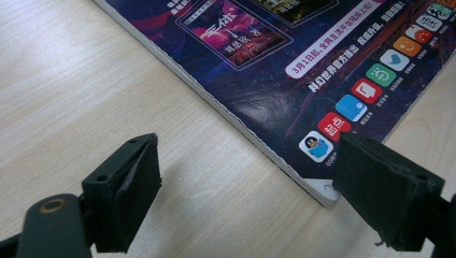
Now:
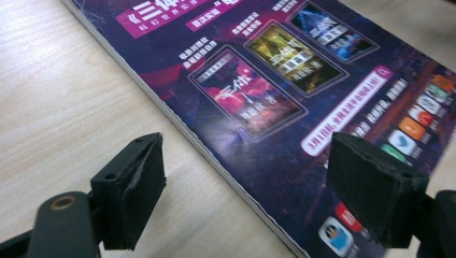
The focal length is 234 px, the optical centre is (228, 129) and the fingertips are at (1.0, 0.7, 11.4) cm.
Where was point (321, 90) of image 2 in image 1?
[307, 20]
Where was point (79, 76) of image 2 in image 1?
[79, 32]
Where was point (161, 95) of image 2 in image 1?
[150, 37]
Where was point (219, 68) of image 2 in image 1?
[205, 10]
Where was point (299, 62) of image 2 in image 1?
out of view
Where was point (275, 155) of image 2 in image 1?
[258, 80]
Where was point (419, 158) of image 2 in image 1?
[412, 73]
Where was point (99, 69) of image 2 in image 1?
[96, 24]
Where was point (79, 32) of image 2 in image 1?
out of view
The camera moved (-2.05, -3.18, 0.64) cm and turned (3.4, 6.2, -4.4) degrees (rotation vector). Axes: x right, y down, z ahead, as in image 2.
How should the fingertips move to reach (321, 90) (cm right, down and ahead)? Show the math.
Same point in image 1: (307, 20)
Lens distortion: small
Without the rotation = (307, 20) rotated by (-3.4, -6.2, 4.4) degrees = (285, 45)
Shift in y = 45 - 90 = -45 px
Pixels from centre = 45 - 129 = -84 px
Depth = (focal length × move down - pixels from centre × move ahead) / shift = (234 × (-3.18) - (-84) × 0.64) / (-45) = (-744.12 - (-53.76)) / (-45) = -690.36 / (-45) = 15.3 cm
Right of the camera = (x - centre x) × depth / focal length = (321 - 228) × 15.3 / 234 = 6.1 cm
Down from the camera = (y - centre y) × depth / focal length = (90 - 129) × 15.3 / 234 = -2.6 cm
From the fingertips = (right, down, depth) - fingertips = (6.1, -2.6, 15.3) - (1.0, 0.7, 11.4) = (5.1, -3.3, 3.9) cm
Between the fingers? no
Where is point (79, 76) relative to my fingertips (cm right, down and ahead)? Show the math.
Same point in image 1: (79, 32)
Lens distortion: small
Without the rotation = (79, 32) rotated by (-3.4, -6.2, 4.4) degrees = (53, 29)
Shift in y = 29 - 76 = -47 px
Pixels from centre = 29 - 129 = -100 px
Depth = (focal length × move down - pixels from centre × move ahead) / shift = (234 × (-3.18) - (-100) × 0.64) / (-47) = (-744.12 - (-64)) / (-47) = -680.12 / (-47) = 14.5 cm
Right of the camera = (x - centre x) × depth / focal length = (79 - 228) × 14.5 / 234 = -9.2 cm
Down from the camera = (y - centre y) × depth / focal length = (76 - 129) × 14.5 / 234 = -3.3 cm
From the fingertips = (right, down, depth) - fingertips = (-9.2, -3.3, 14.5) - (1.0, 0.7, 11.4) = (-10.2, -4.0, 3.1) cm
Between the fingers? no
